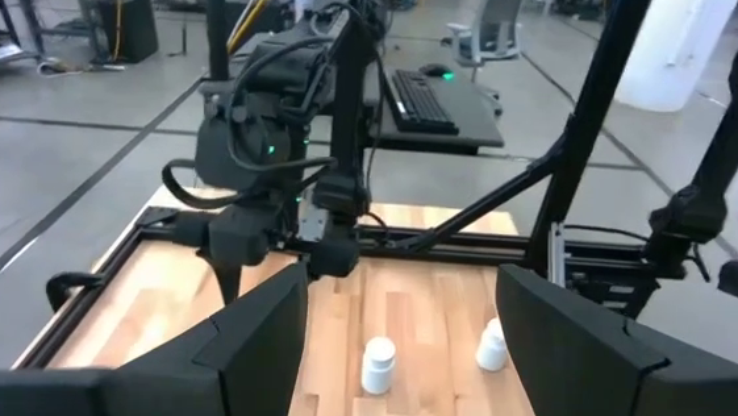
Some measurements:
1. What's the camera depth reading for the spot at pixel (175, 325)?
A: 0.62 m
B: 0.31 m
A
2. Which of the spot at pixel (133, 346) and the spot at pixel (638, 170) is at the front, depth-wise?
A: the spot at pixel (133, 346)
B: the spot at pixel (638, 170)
A
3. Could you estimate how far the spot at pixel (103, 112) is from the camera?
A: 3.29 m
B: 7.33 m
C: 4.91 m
A
